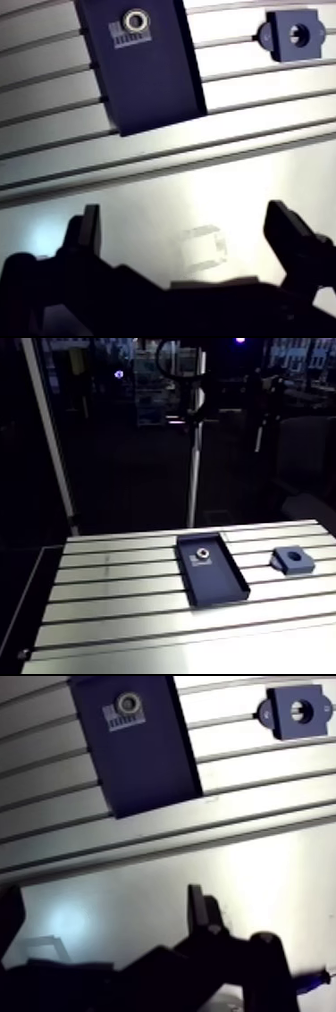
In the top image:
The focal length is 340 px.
What's the distance from my viewpoint to the bearing at 132,20?
16.5 inches

What's the distance from my viewpoint to the surface at 250,52?
18.6 inches

What's the distance from my viewpoint to the dark blue tray at 149,80?
18.1 inches

What's the distance from my viewpoint to the surface at 122,236?
21.7 inches

What's the distance from my viewpoint to the table at 15,161?
18.9 inches

What's the distance from my viewpoint to the small pale label at 120,37?
16.8 inches

Estimate the camera's range to the surface at 78,68.
17.6 inches

